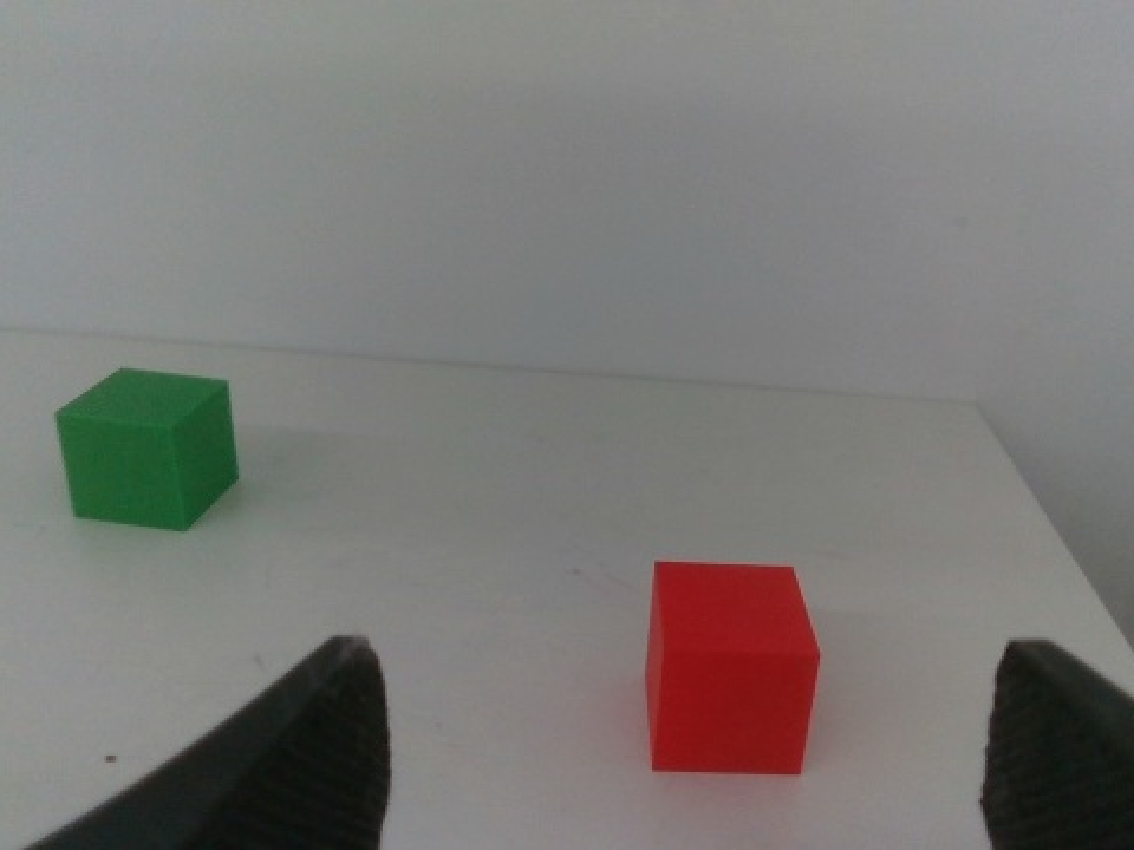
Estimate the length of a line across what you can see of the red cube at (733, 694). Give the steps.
Real span ≈ 7.0 cm
Opposite edges: (733, 565), (733, 773)
Span in the image = 773 - 565 = 208 px
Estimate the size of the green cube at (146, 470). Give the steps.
Real span ≈ 7.1 cm
Opposite edges: (146, 371), (146, 525)
Span in the image = 525 - 371 = 154 px
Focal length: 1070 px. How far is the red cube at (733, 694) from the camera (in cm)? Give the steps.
Depth = focal length × real span / span in the image = 1070 × 7.0 / 208 = 36.0 cm
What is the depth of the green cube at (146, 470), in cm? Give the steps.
Depth = focal length × real span / span in the image = 1070 × 7.1 / 154 = 49.3 cm
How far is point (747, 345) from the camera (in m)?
0.665
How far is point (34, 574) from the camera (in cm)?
43.7
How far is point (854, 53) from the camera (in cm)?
58.5
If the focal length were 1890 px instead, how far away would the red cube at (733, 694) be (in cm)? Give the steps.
Depth = focal length × real span / span in the image = 1890 × 7.0 / 208 = 63.6 cm
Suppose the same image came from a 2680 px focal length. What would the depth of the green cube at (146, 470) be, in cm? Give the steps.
Depth = focal length × real span / span in the image = 2680 × 7.1 / 154 = 123.6 cm
